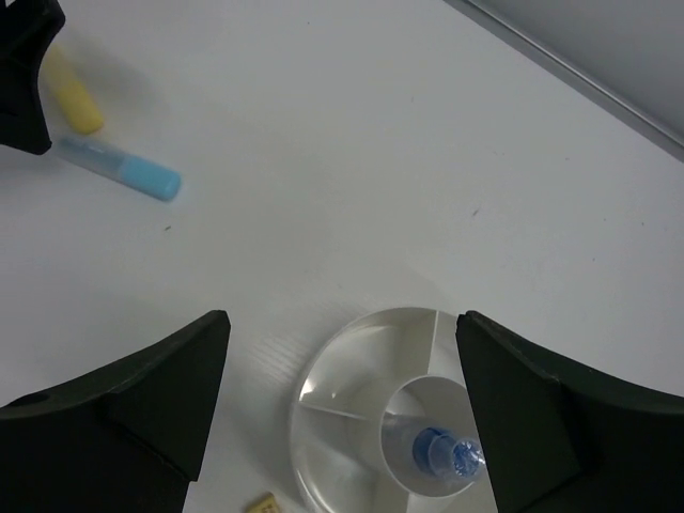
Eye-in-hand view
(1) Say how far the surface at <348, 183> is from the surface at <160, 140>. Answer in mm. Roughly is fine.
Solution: 168 millimetres
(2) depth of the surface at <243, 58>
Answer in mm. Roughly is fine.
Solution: 404 millimetres
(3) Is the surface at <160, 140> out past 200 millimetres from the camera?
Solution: Yes
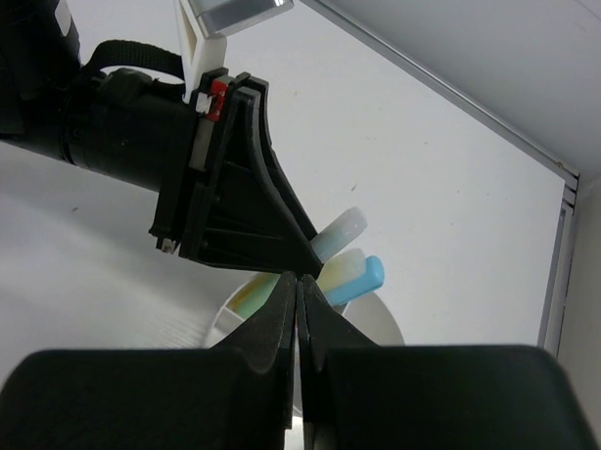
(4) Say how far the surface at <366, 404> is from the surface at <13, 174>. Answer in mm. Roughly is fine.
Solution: 396 millimetres
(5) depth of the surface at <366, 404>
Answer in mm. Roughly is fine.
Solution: 31 millimetres
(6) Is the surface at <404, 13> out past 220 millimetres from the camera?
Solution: Yes
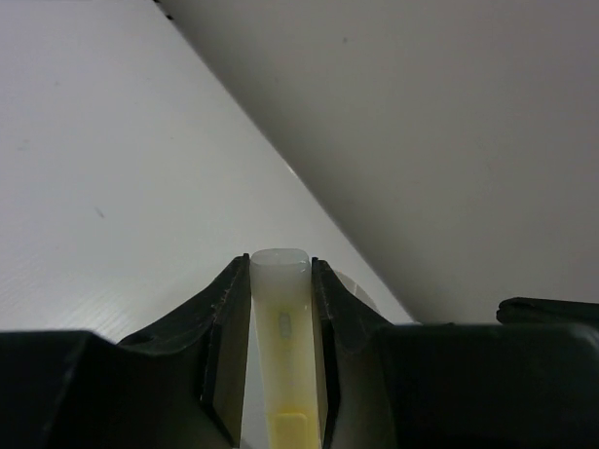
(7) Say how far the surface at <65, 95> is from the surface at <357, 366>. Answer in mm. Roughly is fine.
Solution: 395 millimetres
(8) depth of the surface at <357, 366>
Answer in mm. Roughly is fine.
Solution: 44 millimetres
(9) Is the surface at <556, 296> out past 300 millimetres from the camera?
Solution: Yes
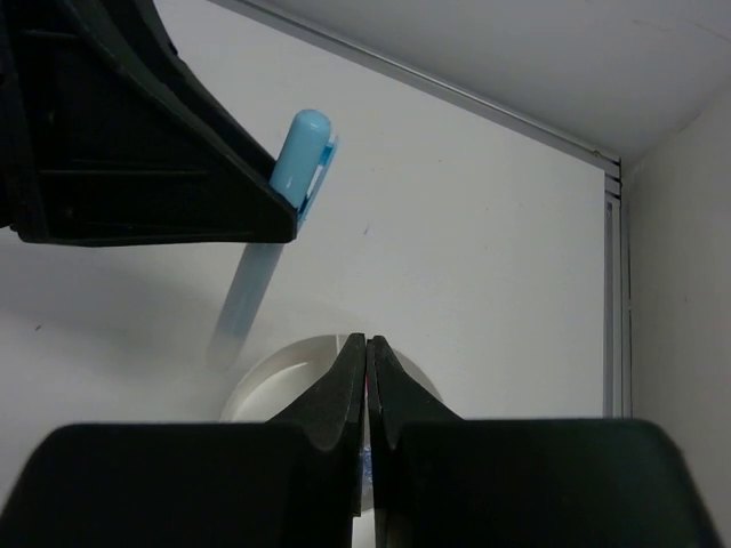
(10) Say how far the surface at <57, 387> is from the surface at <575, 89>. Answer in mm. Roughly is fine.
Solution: 626 millimetres
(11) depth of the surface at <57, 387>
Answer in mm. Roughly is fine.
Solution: 316 millimetres
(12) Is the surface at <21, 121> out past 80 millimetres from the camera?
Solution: Yes
